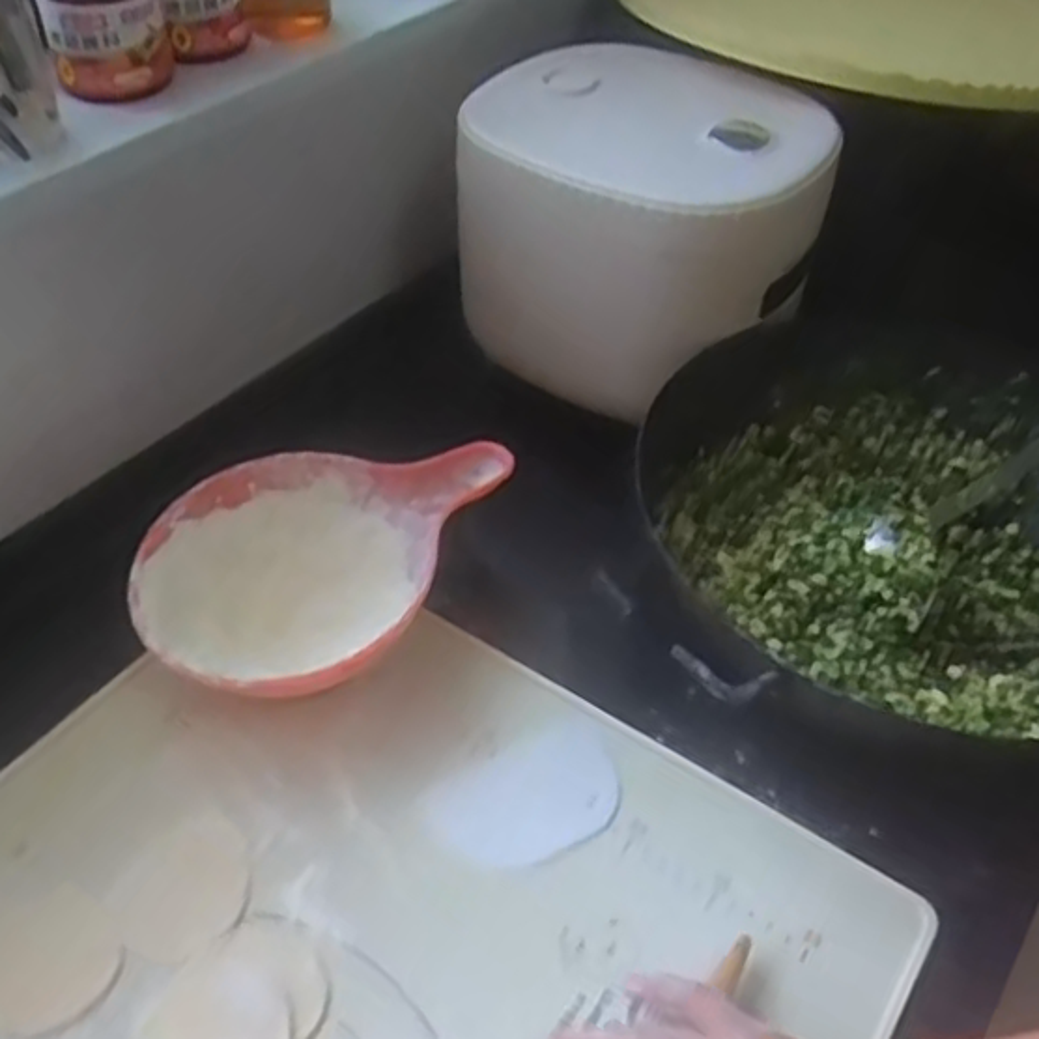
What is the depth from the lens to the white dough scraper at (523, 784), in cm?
56.7
